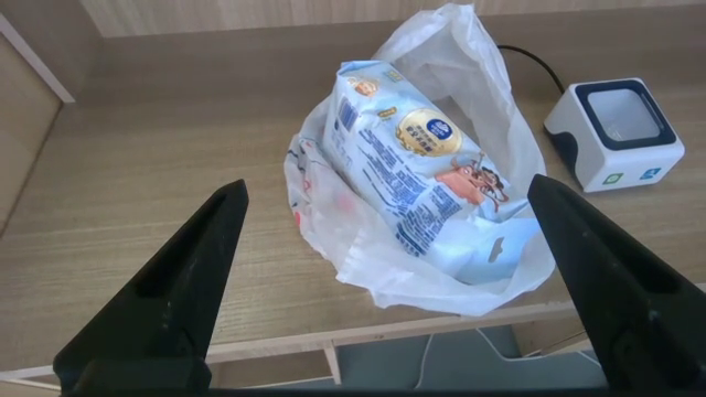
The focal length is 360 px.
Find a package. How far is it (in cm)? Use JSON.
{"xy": [413, 214], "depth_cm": 29.2}
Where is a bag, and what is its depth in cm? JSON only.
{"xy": [442, 53], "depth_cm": 42.0}
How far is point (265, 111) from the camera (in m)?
0.447
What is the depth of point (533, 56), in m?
0.514
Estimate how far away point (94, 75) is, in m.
0.471
